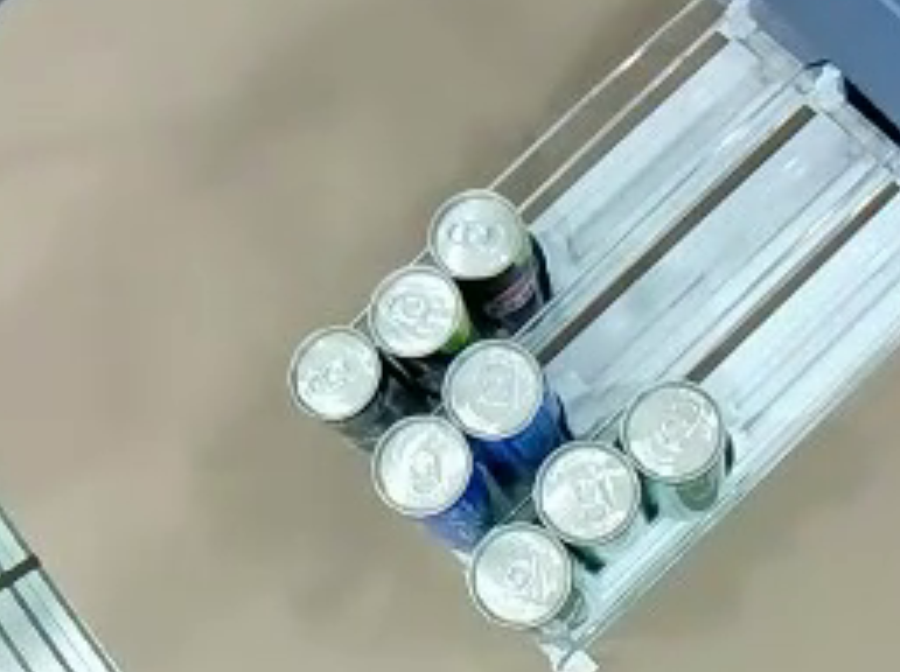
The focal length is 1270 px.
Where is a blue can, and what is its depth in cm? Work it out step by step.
Pixel: (502, 400)
Endpoints: (469, 436), (543, 383)
Span in pixels = sqrt((543 - 469)**2 + (436 - 383)**2) = 91 px
Physical span ~ 4.6 cm
Distance from the camera = focal length * physical span / span in pixels = 1270 * 4.6 / 91 = 64.2 cm
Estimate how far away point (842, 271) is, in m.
0.756
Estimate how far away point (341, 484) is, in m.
0.790
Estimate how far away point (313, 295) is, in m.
0.818
